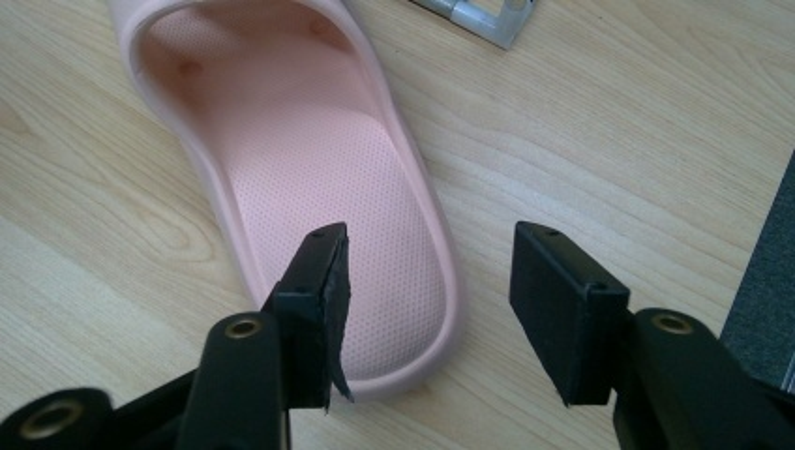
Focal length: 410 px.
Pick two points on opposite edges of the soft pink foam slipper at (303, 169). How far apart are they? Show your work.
Real span ≈ 8.5 cm
Endpoints: (218, 217), (399, 117)
Span in pixels = sqrt((399 - 218)^2 + (217 - 117)^2) = 207 px
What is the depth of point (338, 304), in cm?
8.5
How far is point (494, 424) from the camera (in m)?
0.17
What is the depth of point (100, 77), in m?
0.21
